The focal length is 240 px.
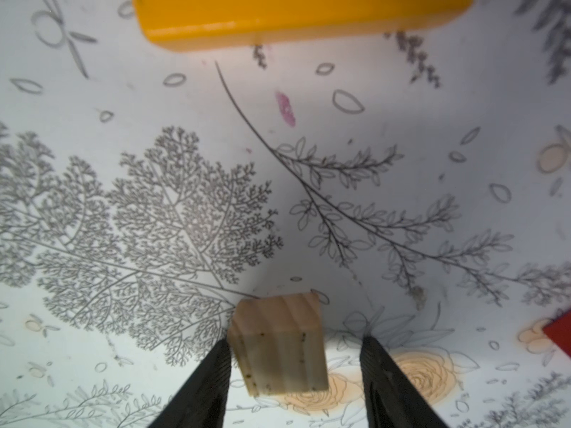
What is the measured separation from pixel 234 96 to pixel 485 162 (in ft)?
0.23

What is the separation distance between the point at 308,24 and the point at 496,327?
113 mm

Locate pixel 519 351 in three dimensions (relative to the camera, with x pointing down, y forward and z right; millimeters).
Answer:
(51, 91, 92)

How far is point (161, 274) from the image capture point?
84mm

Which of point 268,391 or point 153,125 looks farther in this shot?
point 268,391

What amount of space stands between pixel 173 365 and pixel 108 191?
72 mm

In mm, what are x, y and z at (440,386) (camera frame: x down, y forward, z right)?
(69, 101, 67)

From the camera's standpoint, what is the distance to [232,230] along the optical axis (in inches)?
3.02

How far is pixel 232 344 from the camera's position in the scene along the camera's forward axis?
82mm

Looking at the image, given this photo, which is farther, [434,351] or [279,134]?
[434,351]

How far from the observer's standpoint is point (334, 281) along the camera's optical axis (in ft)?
0.27

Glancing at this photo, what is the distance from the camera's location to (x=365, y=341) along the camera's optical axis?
92mm

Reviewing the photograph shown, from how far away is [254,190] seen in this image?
71mm

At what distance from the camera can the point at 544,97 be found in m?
0.06

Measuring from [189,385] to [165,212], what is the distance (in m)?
0.05

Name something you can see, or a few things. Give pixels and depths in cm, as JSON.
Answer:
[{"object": "wood cube", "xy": [276, 325], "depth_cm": 7.9}]

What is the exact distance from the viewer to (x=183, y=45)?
0.175ft
